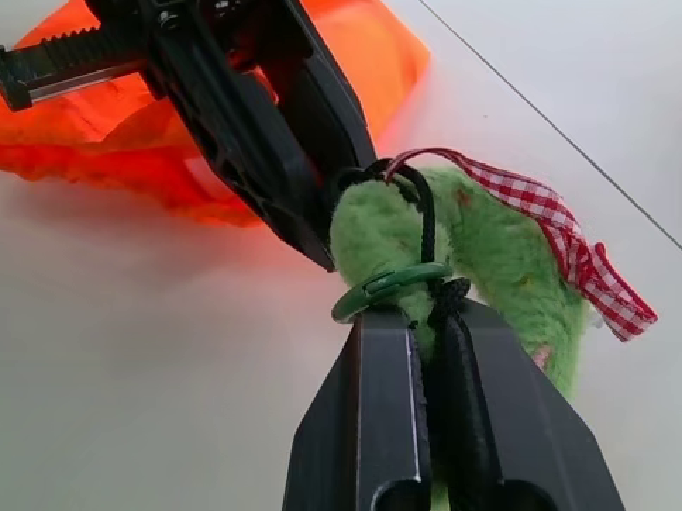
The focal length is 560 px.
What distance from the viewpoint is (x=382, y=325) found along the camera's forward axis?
0.258 ft

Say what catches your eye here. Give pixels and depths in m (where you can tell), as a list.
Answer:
- green ring [392, 287]
- red-checked ribbon [564, 237]: 0.109 m

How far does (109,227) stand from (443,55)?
0.23m

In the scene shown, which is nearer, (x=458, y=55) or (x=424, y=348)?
(x=424, y=348)

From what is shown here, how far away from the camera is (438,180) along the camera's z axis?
0.395 ft

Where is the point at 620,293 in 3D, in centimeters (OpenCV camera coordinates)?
(5.4, 0.7, 10.4)

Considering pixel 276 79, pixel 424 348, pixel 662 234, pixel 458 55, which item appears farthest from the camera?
pixel 458 55

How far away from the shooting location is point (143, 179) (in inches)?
7.80

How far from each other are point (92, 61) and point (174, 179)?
0.06 meters

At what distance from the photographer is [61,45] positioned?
0.14 meters

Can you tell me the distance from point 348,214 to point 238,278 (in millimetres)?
96

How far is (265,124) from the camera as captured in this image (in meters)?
0.13

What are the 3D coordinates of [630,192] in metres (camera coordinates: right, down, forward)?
(0.146, -0.032, 0.275)

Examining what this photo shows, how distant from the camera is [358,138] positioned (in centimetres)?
14.7

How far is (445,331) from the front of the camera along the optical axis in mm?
85

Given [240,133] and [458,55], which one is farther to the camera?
[458,55]

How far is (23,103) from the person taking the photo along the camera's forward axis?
14.0 centimetres

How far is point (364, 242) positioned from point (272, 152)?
1.48 inches
